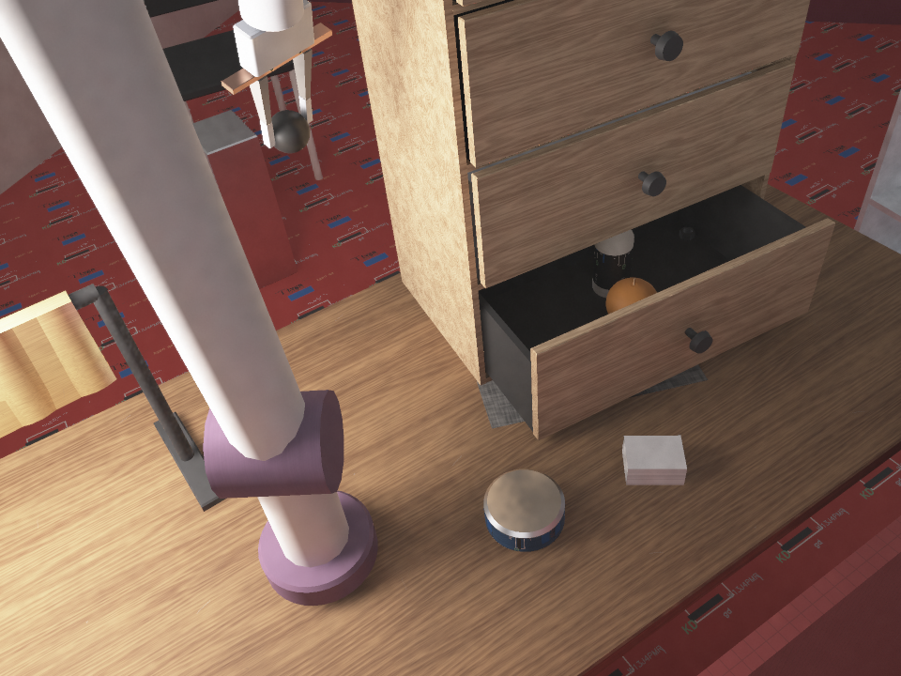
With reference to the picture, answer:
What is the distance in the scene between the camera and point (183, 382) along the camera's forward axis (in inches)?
39.96

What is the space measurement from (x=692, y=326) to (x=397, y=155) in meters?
0.401

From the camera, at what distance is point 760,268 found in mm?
875

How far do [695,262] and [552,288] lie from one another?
20.8 cm

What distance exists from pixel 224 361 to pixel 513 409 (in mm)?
461

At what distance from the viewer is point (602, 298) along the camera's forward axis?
1041mm

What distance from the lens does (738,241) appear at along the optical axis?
1042 millimetres

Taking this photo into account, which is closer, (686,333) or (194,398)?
(686,333)

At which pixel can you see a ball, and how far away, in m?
[290,131], 0.756 m

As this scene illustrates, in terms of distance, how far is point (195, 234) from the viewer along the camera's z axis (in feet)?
1.513

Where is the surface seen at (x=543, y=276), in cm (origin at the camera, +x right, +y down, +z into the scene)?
(13.3, -8.8, 108.5)

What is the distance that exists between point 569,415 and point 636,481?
0.105 m

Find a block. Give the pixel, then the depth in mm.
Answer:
(654, 460), 821 mm

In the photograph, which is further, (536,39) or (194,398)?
(194,398)

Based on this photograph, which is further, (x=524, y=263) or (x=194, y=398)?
(x=194, y=398)

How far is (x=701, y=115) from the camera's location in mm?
835

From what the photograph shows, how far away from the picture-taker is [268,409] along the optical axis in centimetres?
59.3

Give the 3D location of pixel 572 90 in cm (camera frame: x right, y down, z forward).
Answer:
(11.8, -23.9, 73.4)

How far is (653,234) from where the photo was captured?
1131 millimetres
